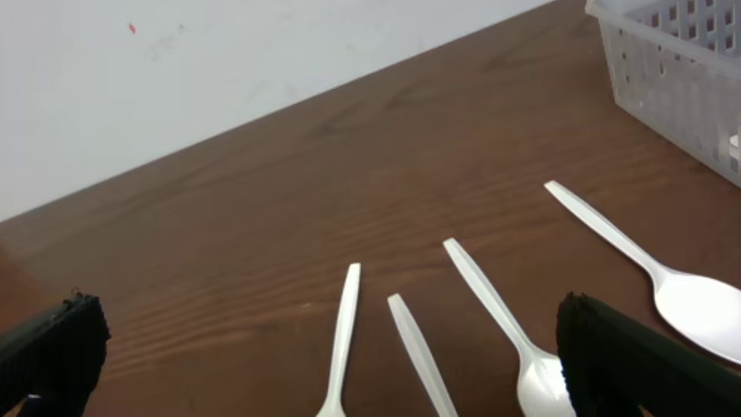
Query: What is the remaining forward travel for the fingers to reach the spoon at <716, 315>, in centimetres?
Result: about 9.3cm
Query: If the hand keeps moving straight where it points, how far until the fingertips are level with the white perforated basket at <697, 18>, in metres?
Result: about 0.289m
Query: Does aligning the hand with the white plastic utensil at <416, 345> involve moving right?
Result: yes
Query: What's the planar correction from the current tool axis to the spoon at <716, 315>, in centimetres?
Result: 18.0cm right, 9.2cm down
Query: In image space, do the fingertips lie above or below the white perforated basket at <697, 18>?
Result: below
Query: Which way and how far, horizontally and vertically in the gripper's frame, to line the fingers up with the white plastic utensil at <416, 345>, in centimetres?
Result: 5.2cm right, 14.7cm down
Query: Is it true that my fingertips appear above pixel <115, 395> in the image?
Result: yes
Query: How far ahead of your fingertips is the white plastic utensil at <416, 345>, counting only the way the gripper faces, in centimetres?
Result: about 12.7cm
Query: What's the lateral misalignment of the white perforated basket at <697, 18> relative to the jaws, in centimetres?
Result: 27.4cm right
